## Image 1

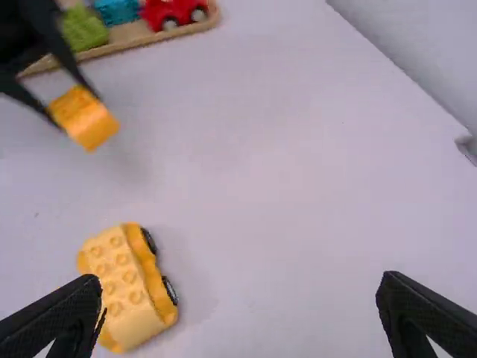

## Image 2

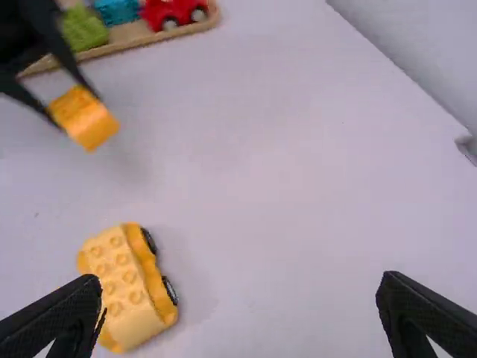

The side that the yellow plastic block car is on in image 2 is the left.
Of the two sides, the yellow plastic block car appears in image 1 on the left.
